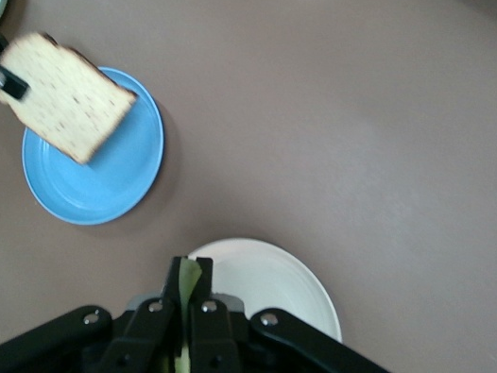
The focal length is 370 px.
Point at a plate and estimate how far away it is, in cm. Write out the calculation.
Position in the image: (94, 193)
Opposite edges: (39, 201), (156, 105)
Size in pixels = √((156 - 39)² + (201 - 105)²) = 151 px
True size ≈ 19.4 cm
Distance from the camera = focal length · true size / size in pixels = 370 · 19.4 / 151 = 47.5 cm
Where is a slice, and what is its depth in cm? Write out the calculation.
Position in the image: (74, 106)
Opposite edges: (2, 54), (112, 132)
Size in pixels = √((112 - 2)² + (132 - 54)²) = 135 px
True size ≈ 14.5 cm
Distance from the camera = focal length · true size / size in pixels = 370 · 14.5 / 135 = 39.7 cm
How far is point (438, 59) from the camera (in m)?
0.398
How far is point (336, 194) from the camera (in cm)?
40.3
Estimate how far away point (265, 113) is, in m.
0.434
